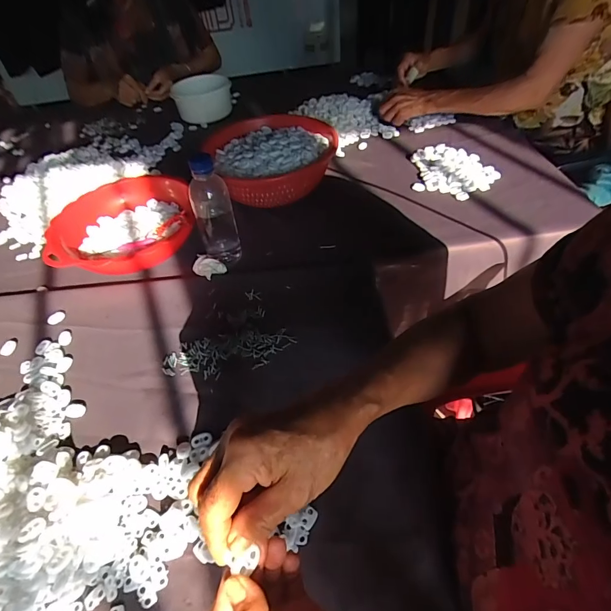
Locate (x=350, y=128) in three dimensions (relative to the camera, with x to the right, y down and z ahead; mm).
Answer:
(107, -416, 906)

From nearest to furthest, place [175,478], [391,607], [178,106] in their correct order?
1. [391,607]
2. [175,478]
3. [178,106]

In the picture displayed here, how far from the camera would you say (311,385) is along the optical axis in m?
0.455

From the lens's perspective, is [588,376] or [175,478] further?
[175,478]

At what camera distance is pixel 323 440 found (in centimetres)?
23.7

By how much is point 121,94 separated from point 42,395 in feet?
3.386

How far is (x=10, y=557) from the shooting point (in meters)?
0.334

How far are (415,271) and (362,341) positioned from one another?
0.710ft

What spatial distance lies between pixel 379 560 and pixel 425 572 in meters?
0.038

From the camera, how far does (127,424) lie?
442mm

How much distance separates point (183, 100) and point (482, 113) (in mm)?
734

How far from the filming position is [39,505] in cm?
36.7

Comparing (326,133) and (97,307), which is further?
(326,133)

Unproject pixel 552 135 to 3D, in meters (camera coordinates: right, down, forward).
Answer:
(0.526, -0.362, 0.819)

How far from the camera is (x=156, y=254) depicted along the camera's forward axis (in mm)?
579

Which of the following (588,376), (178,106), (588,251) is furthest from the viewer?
(178,106)

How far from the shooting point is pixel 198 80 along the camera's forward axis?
0.999 meters

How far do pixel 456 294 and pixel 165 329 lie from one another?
49.3cm

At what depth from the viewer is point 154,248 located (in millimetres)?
573

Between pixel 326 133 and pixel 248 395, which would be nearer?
pixel 248 395

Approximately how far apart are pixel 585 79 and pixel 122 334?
0.974 m

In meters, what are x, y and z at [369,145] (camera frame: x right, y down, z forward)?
(0.146, -0.366, 0.882)

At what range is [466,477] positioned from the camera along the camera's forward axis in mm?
351
